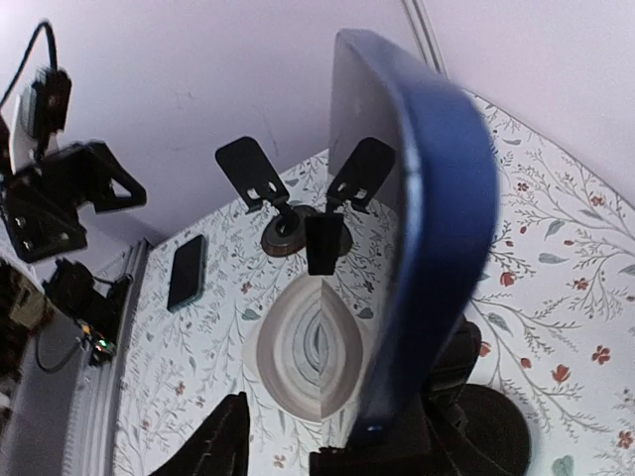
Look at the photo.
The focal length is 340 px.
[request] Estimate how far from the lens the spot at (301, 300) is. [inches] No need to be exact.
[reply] 15
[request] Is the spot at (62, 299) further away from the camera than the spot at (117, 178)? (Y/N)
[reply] Y.
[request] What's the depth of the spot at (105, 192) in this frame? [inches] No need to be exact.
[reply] 10
